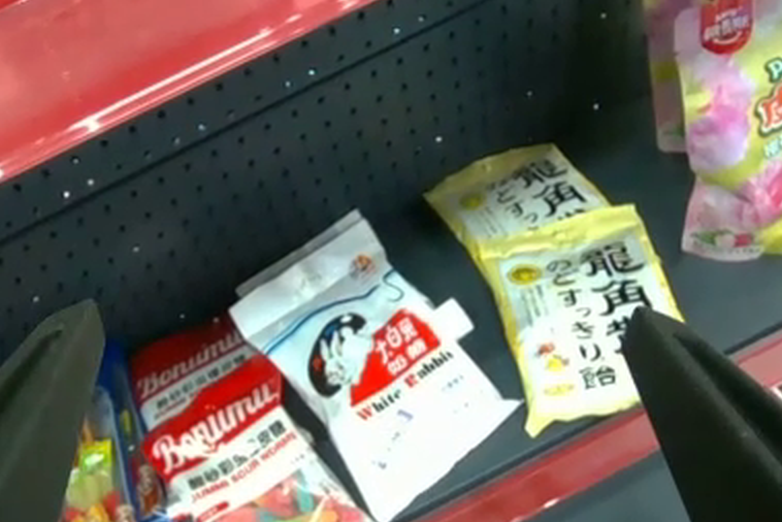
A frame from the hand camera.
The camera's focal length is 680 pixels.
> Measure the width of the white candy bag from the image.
The true width of the white candy bag is 0.124 metres.
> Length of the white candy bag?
The real-world length of the white candy bag comes to approximately 0.210 metres.
